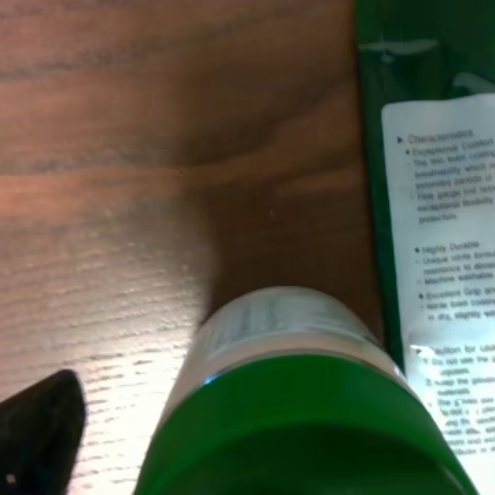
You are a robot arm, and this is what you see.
Query: If the green-lidded jar were picked up and set down right beside the packet at 454,103, would it have moved mostly away from the camera or toward the camera?
Result: Away from the camera.
Query: If this photo were mirrored top-to-bottom, would the packet at 454,103 appear on the right or left of the green-lidded jar?
Result: Right.
Query: If someone meant to list the packet at 454,103 and the green-lidded jar from right to left but mistakenly went left to right, which would they name first, the green-lidded jar or the packet at 454,103?
Result: The green-lidded jar.
Query: In top-left-origin pixel coordinates, would checking whether the y of the packet at 454,103 exceeds the y of the green-lidded jar return true?
Result: No.
Query: Which side of the photo, bottom or top, should a crop start from so that the packet at 454,103 disappears before the green-lidded jar?
Result: Top.
